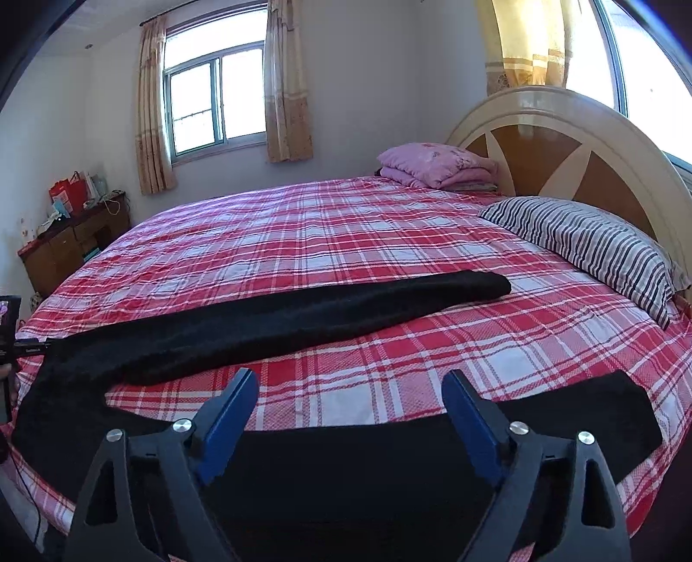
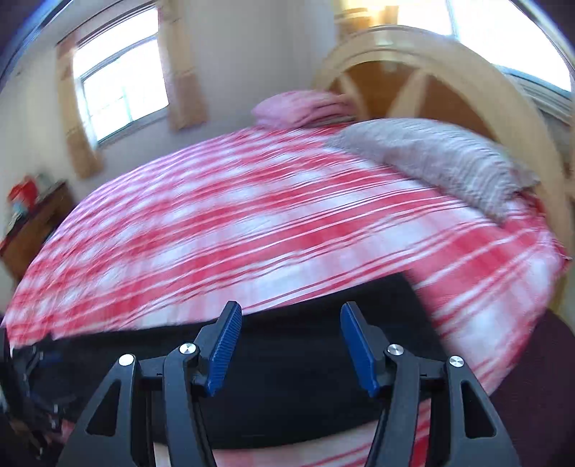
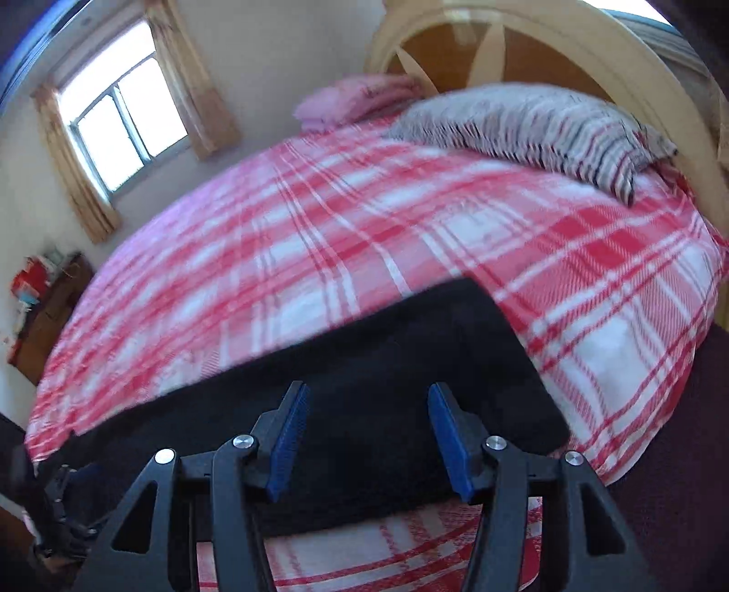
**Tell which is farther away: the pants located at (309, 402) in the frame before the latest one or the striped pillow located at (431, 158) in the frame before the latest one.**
striped pillow

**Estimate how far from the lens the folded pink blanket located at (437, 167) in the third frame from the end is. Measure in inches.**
38.2

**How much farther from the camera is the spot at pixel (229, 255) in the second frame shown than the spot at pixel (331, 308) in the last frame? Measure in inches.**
4.0

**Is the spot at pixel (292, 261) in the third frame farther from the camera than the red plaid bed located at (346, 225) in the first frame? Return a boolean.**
False

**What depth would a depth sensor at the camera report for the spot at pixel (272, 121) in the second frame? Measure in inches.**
42.6

